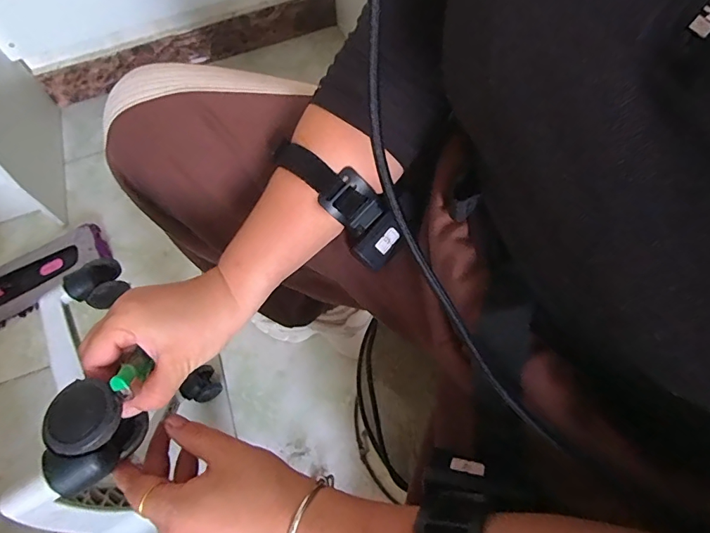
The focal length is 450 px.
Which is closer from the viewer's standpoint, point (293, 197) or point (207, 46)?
point (293, 197)

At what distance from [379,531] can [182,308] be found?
19.0 cm

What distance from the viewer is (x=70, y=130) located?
3.523 feet

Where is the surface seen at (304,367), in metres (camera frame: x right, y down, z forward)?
(-0.090, 0.181, 0.803)

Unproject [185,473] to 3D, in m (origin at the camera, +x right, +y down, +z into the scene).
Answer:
(-0.124, 0.151, 0.327)

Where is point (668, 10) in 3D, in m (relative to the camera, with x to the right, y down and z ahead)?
(0.094, -0.077, 0.134)

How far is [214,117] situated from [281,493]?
0.981ft

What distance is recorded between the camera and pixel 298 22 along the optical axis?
1.174m

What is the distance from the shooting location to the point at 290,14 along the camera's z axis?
115.2 cm

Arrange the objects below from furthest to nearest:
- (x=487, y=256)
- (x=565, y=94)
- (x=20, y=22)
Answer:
(x=20, y=22), (x=487, y=256), (x=565, y=94)

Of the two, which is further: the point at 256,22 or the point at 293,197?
the point at 256,22

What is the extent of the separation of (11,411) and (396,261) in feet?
2.587

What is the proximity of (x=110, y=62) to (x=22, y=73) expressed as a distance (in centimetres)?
18.8

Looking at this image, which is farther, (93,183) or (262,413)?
(93,183)

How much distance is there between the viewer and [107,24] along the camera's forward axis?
996mm

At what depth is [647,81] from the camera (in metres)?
0.140

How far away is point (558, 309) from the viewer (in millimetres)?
243

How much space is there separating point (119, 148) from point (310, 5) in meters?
0.944

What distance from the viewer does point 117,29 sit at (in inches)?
39.93

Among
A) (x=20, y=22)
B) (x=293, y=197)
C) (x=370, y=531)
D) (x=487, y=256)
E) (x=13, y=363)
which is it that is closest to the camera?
(x=370, y=531)

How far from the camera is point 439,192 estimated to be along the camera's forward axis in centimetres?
32.7

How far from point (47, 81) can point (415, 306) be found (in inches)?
45.03

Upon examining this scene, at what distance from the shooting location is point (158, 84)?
38.8cm
